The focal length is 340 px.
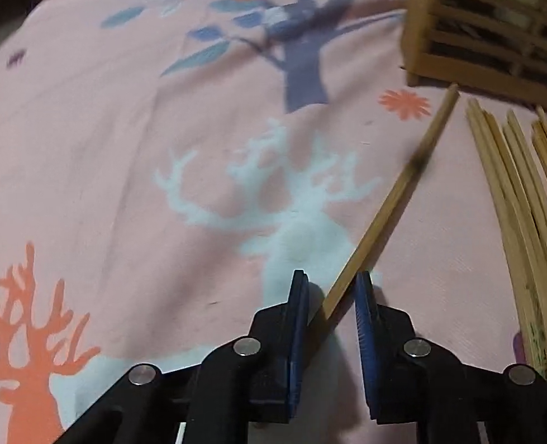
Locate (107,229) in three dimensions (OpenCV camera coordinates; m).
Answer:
(-0.075, 0.005, 0.141)

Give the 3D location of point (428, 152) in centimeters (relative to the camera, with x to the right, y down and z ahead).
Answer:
(7.9, -3.5, 16.0)

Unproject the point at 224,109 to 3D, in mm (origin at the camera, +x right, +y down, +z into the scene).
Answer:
(-27, -59, 174)

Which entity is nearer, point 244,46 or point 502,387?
point 502,387

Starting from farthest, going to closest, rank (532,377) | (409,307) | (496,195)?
(496,195) > (409,307) > (532,377)

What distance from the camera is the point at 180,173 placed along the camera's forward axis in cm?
15.4

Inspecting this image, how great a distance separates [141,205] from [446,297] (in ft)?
0.45

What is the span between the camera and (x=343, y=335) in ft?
0.39

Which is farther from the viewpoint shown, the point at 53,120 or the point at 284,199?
the point at 53,120

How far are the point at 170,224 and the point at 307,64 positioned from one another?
0.413ft

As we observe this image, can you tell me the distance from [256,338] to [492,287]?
0.10 meters

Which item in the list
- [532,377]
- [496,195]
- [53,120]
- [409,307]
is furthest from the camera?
[53,120]

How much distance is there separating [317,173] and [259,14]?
14.6cm

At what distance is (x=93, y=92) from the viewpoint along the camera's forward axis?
187 mm

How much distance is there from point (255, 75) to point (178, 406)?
0.566 feet

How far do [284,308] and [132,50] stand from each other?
0.21m

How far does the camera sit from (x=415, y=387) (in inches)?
2.78

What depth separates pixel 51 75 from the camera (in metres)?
0.20

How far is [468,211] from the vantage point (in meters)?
0.14

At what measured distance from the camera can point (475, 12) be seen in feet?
0.46

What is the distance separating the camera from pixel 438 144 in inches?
6.41

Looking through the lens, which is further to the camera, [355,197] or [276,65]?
[276,65]

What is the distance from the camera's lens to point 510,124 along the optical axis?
0.17m
